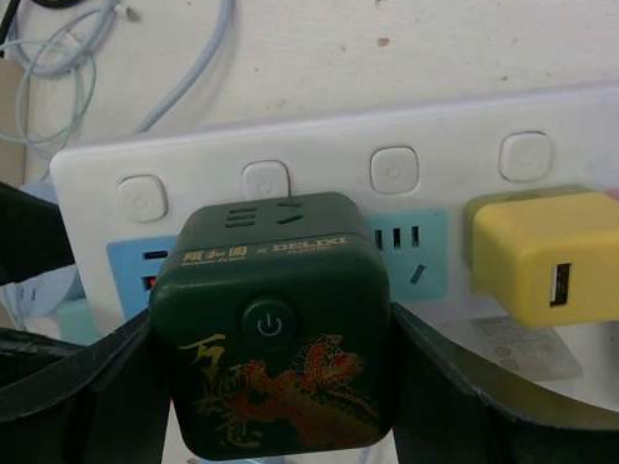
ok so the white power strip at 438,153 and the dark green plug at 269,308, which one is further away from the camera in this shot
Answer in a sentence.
Of the white power strip at 438,153 and the dark green plug at 269,308, the more distant from the viewpoint is the white power strip.
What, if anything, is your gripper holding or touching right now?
My gripper is holding a dark green cube-shaped socket adapter with gold and red decoration.
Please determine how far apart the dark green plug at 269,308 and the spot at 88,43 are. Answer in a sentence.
The real-world distance between the dark green plug at 269,308 and the spot at 88,43 is approximately 0.347 meters.
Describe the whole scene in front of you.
A white power strip with a row of square buttons and colored socket panels lies across a light, speckled surface. My black gripper fingers are around a dark green cube with a power symbol, gold writing and a red and gold dragon, and a yellow block with a USB-like port sits on the strip to the right. Pale cables are looped and trailing at the upper left.
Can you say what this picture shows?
It shows a dark green, dragon-decorated socket cube between black gripper fingers, above a white power strip on a light surface.
